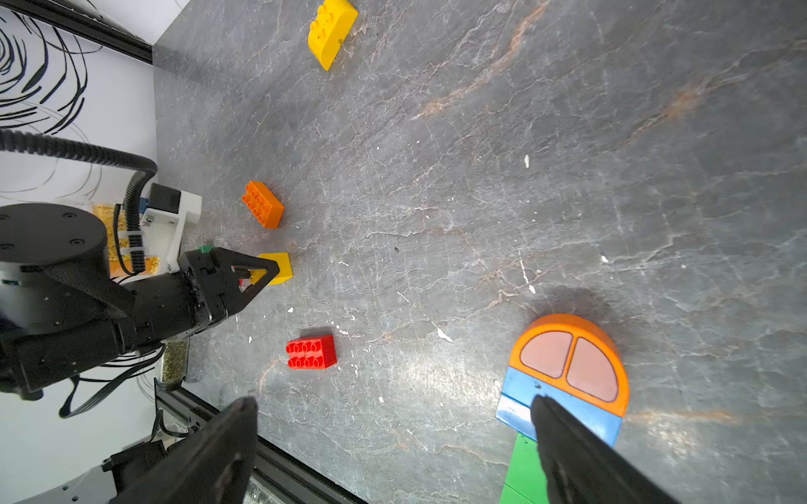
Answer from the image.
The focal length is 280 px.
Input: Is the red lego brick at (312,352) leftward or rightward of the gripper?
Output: Left
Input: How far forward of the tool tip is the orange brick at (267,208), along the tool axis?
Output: 28.6 cm
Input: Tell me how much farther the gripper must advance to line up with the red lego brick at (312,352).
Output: 18.2 cm
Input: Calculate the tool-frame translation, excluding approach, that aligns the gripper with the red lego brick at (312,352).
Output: Left: 9.9 cm; down: 15.7 cm
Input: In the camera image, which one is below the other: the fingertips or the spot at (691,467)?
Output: The spot at (691,467)
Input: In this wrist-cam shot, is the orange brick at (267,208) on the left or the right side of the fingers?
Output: Left
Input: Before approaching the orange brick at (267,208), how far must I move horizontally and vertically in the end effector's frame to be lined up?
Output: Left: 16.9 cm; down: 2.9 cm
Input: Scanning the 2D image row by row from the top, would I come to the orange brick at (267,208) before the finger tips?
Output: Yes
